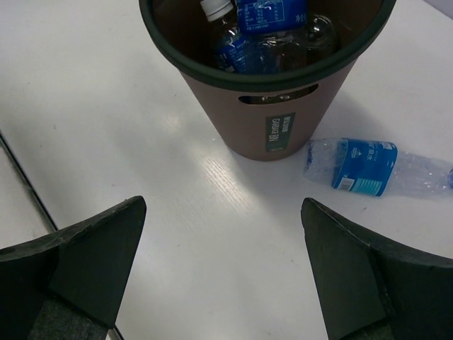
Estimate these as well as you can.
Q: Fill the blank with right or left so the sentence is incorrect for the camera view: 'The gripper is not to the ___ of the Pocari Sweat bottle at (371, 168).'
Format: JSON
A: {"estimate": "left"}
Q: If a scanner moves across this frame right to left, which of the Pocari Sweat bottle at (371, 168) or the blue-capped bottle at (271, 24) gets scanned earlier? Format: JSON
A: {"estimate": "the Pocari Sweat bottle"}
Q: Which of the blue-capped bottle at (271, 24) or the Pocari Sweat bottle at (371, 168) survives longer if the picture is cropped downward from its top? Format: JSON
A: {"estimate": "the Pocari Sweat bottle"}
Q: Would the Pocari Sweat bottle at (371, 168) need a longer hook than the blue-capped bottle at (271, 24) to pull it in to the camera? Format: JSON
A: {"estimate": "yes"}
